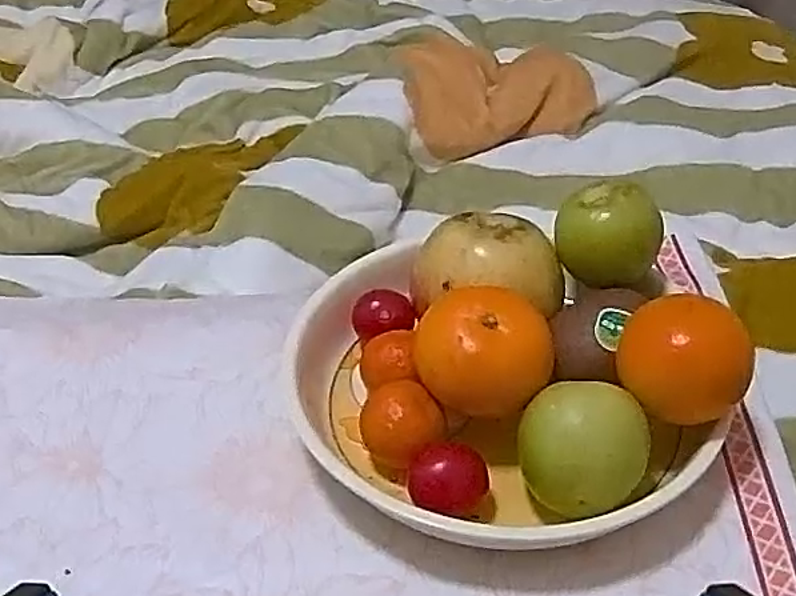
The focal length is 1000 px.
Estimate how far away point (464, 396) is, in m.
0.40
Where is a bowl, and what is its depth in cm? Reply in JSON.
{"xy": [324, 390], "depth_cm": 44.9}
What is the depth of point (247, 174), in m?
0.91
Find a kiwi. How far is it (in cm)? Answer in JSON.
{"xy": [583, 348], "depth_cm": 42.6}
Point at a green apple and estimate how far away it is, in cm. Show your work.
Position in the image: (583, 432)
Opposite edges: (584, 382), (584, 518)
Size in the image = 518 - 382 = 136 px
Physical size: about 5.3 cm
Depth = focal length * physical size / size in the image = 1000 * 5.3 / 136 = 39.0 cm
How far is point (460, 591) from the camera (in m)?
0.38
